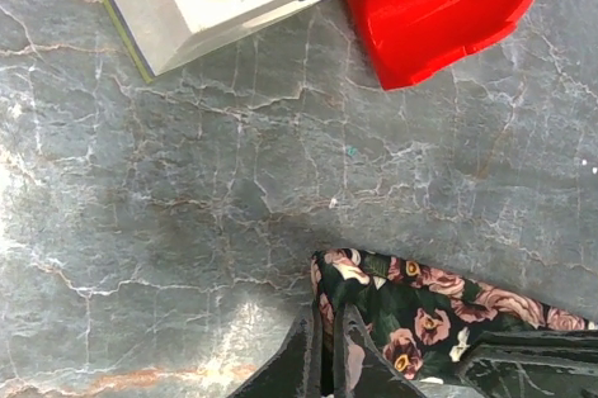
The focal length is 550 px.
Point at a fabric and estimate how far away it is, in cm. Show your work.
Position in the image: (427, 308)
Opposite edges: (428, 378), (460, 276)
Size in the image = √((460 − 428)² + (378 − 276)²) = 107 px
True size ≈ 4.0 cm
Distance = focal length × true size / size in the image = 550 × 4.0 / 107 = 20.6 cm
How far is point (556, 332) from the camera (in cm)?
16.5
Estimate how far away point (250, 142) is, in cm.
17.2
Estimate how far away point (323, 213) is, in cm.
18.6
